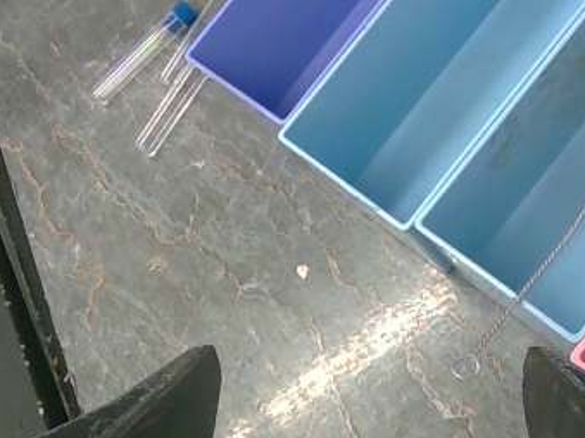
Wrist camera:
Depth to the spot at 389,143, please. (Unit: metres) Approximately 0.341 metres
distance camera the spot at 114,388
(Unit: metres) Approximately 0.376 metres
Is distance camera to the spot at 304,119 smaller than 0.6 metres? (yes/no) Yes
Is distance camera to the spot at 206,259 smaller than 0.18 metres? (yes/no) No
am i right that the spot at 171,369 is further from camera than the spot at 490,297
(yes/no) No
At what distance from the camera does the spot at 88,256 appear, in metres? Approximately 0.417 metres
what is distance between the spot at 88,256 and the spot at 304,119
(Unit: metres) Approximately 0.189 metres
